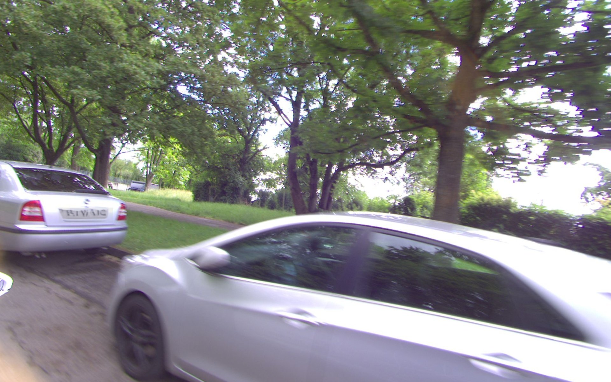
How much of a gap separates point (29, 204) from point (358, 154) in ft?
33.2

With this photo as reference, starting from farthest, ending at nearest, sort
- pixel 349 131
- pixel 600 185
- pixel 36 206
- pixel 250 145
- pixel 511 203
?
pixel 250 145 > pixel 600 185 > pixel 511 203 > pixel 349 131 > pixel 36 206

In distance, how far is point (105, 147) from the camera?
1141cm

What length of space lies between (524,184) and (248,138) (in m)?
23.0

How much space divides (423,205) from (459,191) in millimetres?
11954

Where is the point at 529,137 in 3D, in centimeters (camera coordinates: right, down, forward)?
(335, -90, 474)

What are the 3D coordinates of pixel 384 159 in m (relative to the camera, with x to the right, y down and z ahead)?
(3.57, -1.77, 14.42)

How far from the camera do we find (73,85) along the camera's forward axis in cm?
717

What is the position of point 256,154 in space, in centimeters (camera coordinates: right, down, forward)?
(-442, -374, 2725)

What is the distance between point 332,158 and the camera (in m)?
7.99

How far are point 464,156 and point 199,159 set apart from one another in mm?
9980

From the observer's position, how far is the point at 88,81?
740 cm

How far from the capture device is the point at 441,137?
5.53m

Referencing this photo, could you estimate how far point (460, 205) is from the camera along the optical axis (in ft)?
17.7

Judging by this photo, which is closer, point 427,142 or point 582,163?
point 582,163

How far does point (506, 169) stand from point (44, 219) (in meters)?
7.58

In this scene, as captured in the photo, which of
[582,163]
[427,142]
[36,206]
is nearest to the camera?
[36,206]

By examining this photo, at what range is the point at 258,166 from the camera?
2879 cm

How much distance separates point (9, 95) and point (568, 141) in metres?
17.6

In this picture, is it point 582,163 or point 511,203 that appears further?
point 511,203

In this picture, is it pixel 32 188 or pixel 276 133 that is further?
pixel 276 133

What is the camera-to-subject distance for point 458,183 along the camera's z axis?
535 cm

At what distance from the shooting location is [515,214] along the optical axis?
42.1ft
